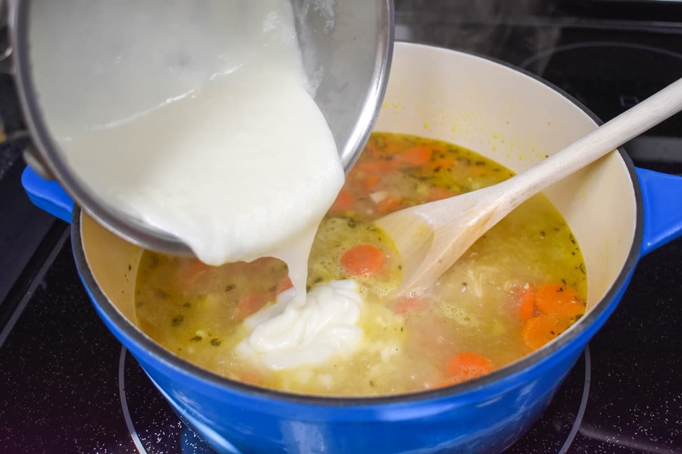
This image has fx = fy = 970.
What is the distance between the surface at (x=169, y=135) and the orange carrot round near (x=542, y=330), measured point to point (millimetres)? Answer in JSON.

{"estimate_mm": 184}

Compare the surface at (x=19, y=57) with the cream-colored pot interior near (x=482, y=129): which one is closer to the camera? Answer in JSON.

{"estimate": "surface at (x=19, y=57)"}

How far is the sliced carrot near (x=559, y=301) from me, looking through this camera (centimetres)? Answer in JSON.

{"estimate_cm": 45}

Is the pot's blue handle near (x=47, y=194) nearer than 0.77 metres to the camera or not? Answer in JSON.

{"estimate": true}

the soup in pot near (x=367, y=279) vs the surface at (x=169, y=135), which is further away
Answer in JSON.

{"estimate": "soup in pot near (x=367, y=279)"}

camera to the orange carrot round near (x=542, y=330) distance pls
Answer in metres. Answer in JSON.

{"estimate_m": 0.43}

